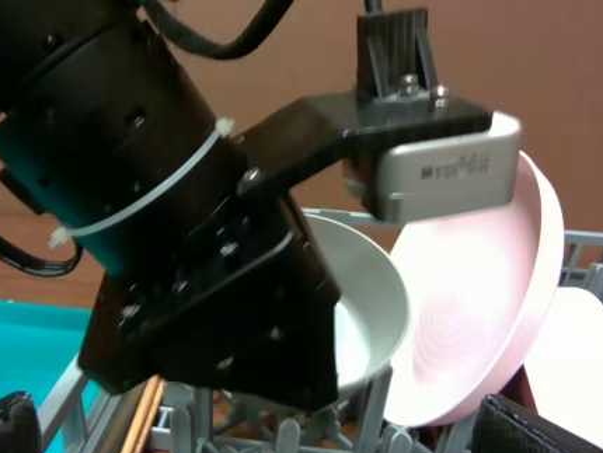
### What is the separation between the fingertips and the pink bowl at [477, 258]? Roughly is fine.
Around 24 cm.

